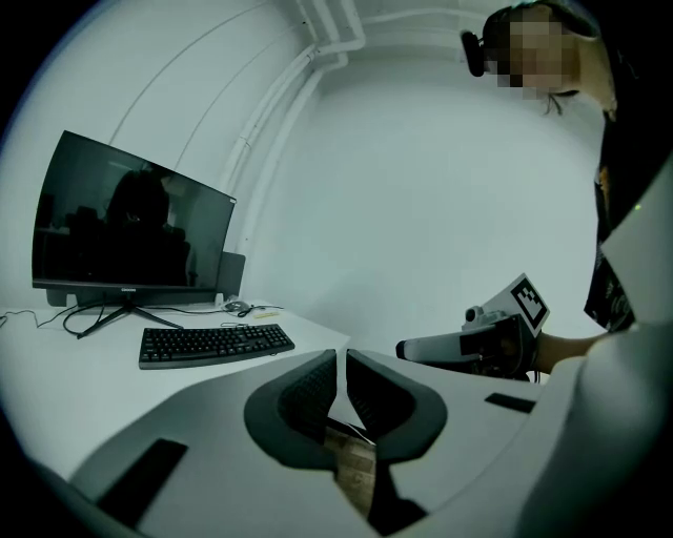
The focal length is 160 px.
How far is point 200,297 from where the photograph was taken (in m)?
0.562

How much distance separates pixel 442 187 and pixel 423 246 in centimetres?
35.1

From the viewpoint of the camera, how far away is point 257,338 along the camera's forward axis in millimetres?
451

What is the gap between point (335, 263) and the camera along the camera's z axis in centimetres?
85.4

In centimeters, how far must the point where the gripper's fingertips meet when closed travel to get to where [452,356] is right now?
9.7

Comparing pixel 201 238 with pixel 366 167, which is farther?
pixel 366 167

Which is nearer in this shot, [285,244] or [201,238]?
[201,238]

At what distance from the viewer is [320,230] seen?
907 millimetres

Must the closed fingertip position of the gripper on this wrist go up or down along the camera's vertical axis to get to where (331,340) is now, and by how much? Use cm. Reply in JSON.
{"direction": "down", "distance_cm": 24.9}

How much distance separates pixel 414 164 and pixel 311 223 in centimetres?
69.8

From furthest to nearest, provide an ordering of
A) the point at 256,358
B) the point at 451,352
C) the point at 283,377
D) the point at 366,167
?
the point at 366,167 > the point at 256,358 > the point at 451,352 > the point at 283,377

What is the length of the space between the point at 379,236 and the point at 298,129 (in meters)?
1.087

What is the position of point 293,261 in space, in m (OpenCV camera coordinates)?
(-0.276, -0.057, 0.950)

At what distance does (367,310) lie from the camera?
77.6cm

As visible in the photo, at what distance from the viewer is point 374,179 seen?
827 mm

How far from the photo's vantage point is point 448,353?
0.385ft

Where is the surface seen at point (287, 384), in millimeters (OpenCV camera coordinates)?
(-24, 52, 62)

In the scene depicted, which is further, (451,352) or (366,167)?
(366,167)

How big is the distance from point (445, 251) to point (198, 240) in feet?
3.336

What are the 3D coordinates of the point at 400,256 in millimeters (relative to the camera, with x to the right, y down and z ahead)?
(300, -66, 750)

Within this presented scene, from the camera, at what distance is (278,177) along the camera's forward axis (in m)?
0.952

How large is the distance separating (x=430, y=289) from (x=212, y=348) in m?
0.850

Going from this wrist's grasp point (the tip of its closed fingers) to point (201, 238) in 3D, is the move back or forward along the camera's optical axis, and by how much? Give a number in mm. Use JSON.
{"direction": "forward", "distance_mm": 329}

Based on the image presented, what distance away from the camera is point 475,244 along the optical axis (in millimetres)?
627

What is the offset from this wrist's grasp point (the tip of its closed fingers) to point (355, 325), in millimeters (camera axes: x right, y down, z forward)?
(79, 228, 677)

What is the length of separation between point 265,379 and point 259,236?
101.7cm

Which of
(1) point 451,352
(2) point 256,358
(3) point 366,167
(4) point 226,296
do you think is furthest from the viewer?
(3) point 366,167
